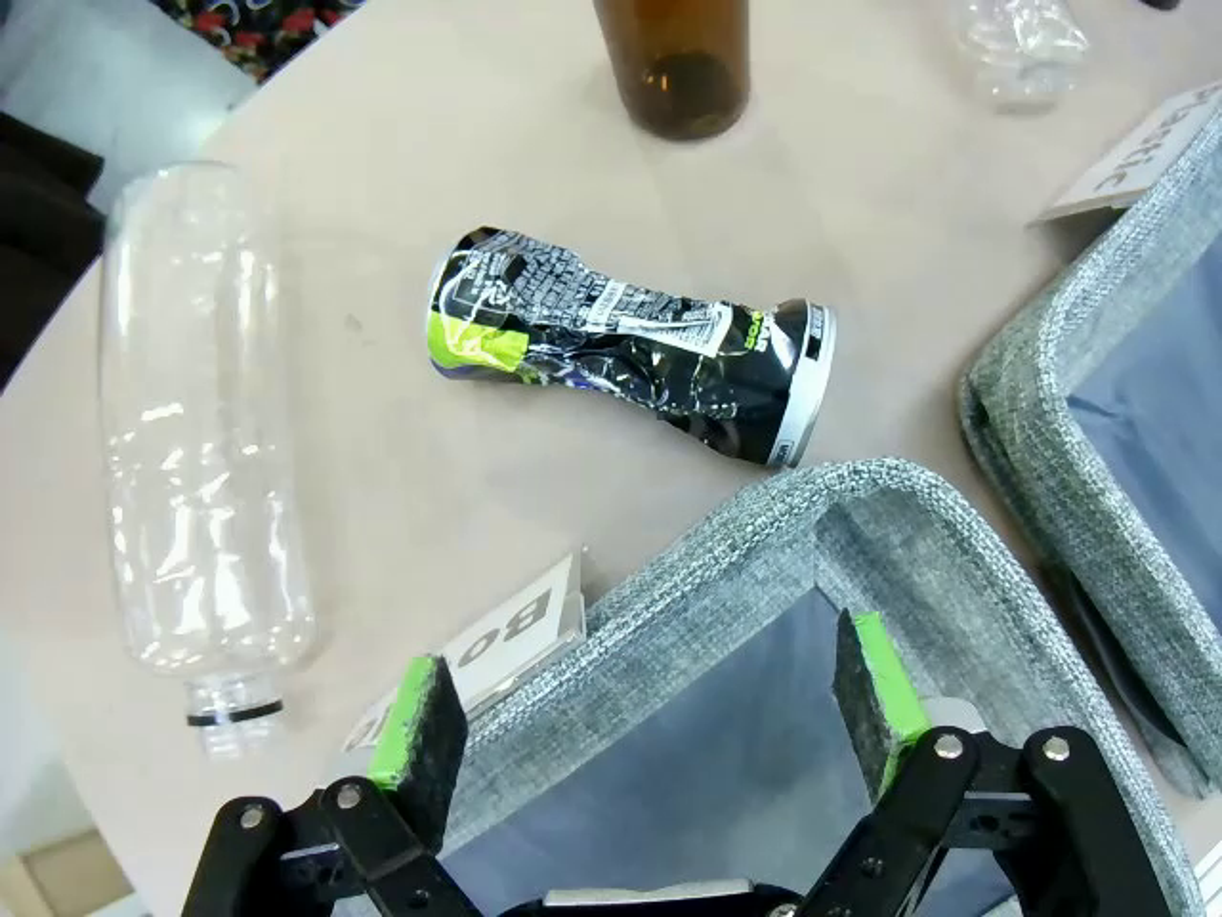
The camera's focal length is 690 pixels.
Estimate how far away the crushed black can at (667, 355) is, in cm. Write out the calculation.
Real span ≈ 12.4 cm
Edges: (430, 300), (824, 393)
Span in the image = √((824 − 430)² + (393 − 300)²) = 405 px
Distance = focal length × real span ÷ span in the image = 690 × 12.4 ÷ 405 = 21.1 cm
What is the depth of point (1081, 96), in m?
0.233
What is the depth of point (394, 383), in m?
0.267
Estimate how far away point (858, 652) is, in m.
0.121
